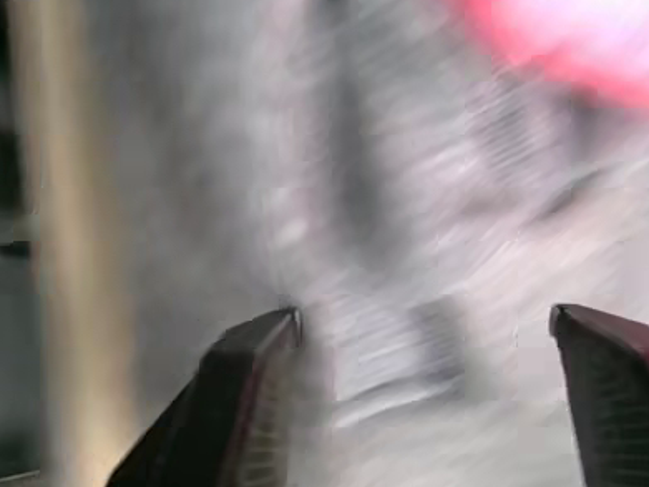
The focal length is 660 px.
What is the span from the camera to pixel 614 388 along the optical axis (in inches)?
3.08

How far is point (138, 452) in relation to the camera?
68 mm

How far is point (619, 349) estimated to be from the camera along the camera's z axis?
7.7 centimetres

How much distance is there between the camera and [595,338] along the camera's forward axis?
0.08 meters

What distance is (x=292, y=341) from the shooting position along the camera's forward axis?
0.09 meters
